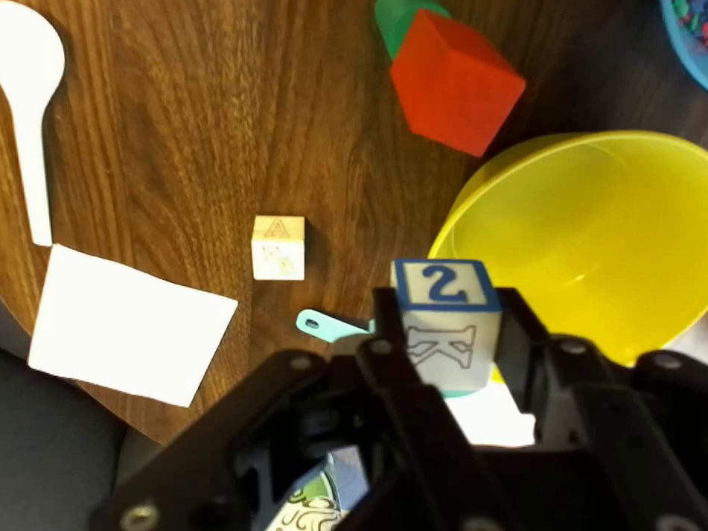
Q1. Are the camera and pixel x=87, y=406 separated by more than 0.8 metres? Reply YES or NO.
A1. YES.

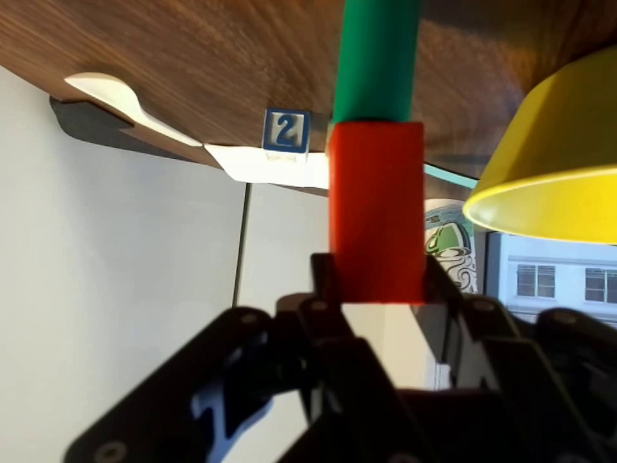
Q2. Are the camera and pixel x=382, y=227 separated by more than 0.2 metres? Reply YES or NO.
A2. NO.

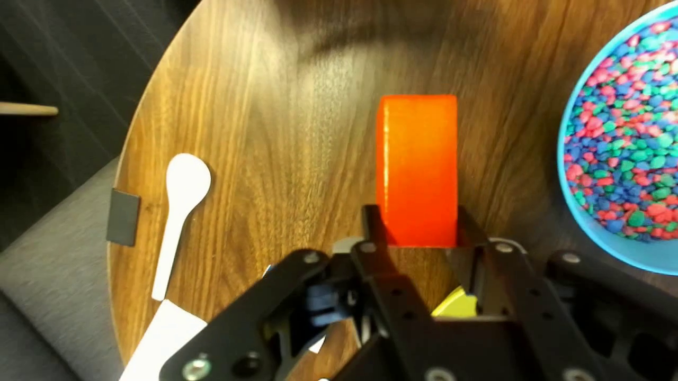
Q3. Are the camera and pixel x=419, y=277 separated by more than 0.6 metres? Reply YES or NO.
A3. NO.

